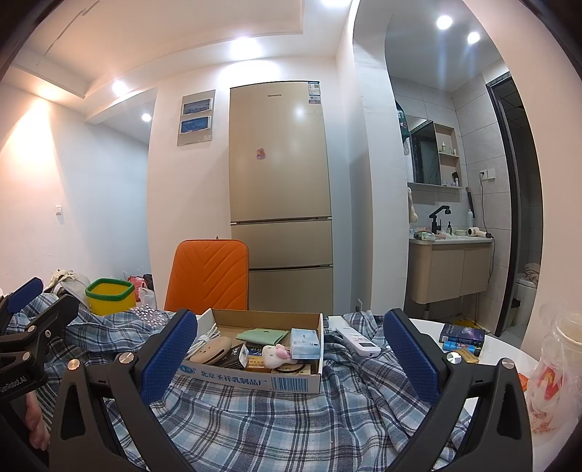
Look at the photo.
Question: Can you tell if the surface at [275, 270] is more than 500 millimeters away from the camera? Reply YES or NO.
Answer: YES

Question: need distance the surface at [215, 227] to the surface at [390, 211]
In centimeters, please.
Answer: 124.2 centimeters

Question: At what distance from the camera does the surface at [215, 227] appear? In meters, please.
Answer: 1.647 meters

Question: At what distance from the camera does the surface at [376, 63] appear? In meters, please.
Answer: 1.061 meters

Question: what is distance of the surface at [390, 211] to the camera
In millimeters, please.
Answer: 1187 millimeters

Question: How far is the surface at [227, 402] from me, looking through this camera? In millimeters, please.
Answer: 238 millimeters

